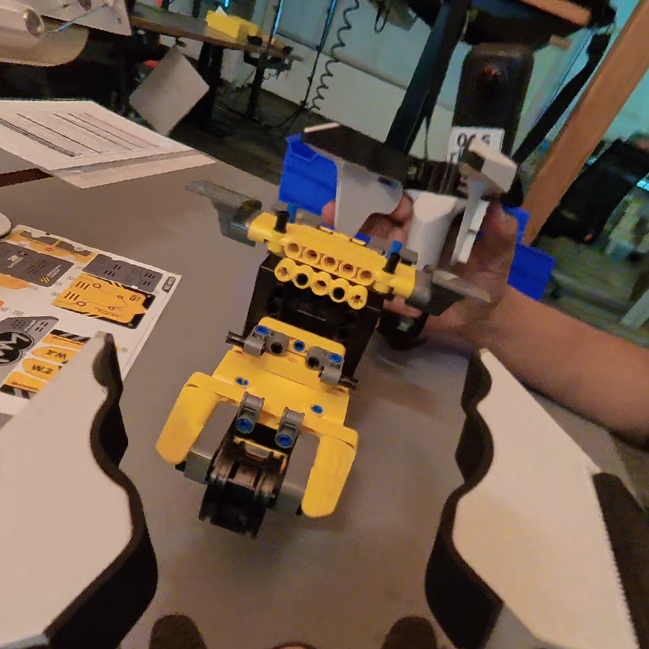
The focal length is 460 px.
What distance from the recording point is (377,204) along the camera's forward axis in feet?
1.054

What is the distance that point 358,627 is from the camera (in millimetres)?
183

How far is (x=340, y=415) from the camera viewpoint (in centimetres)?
18.5

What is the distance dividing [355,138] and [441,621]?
26.6cm

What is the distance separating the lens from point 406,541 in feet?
0.764

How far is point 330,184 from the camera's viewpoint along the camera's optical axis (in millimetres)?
473

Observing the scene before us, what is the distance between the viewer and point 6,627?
5.3cm

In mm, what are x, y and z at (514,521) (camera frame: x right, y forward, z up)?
(31, 73, -33)

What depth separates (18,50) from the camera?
0.906ft

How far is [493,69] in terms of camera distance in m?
0.339

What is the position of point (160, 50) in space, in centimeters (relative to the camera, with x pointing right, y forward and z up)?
(-103.6, 305.9, 167.1)

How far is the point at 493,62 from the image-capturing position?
337 mm

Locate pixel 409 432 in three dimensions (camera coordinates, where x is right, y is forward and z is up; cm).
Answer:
(5.9, 31.6, -7.8)
